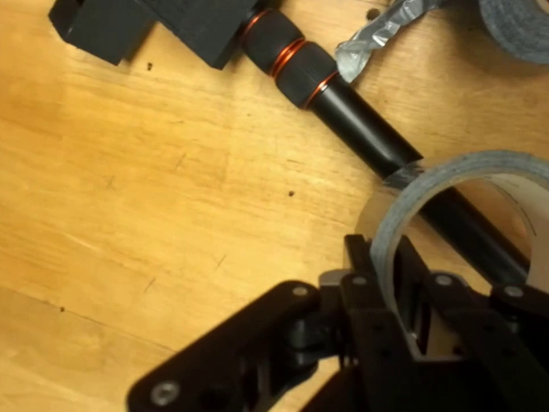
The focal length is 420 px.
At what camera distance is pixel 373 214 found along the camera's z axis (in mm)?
167

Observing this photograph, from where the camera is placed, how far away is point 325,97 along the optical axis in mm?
250

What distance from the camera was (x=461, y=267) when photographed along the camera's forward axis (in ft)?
0.95

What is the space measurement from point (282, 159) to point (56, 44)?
0.654 ft

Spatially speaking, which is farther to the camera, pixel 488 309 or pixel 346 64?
pixel 346 64

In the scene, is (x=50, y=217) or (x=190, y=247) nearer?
(x=190, y=247)

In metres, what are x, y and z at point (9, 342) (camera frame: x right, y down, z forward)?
(-0.243, 0.126, 0.403)

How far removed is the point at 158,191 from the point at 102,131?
65mm

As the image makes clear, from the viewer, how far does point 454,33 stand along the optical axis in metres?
0.26

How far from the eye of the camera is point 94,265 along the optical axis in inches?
14.38

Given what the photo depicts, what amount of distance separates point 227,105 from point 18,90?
176 millimetres

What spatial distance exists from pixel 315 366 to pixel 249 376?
0.04 metres

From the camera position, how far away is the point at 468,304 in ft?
0.36

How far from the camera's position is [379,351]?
0.287ft

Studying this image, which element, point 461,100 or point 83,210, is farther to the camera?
point 83,210

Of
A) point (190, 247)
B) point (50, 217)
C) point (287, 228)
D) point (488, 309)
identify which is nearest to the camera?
point (488, 309)

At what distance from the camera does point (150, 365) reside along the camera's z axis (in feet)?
1.24

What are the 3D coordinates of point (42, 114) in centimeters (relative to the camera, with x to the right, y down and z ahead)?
(-18.7, -7.4, 35.3)

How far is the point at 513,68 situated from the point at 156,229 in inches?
11.16

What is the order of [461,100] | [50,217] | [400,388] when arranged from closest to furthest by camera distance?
[400,388] < [461,100] < [50,217]

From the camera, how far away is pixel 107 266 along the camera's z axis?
0.36 meters

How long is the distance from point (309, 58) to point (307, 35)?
0.175 feet

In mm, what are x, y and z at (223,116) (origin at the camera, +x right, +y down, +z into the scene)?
(-38, -67, 317)
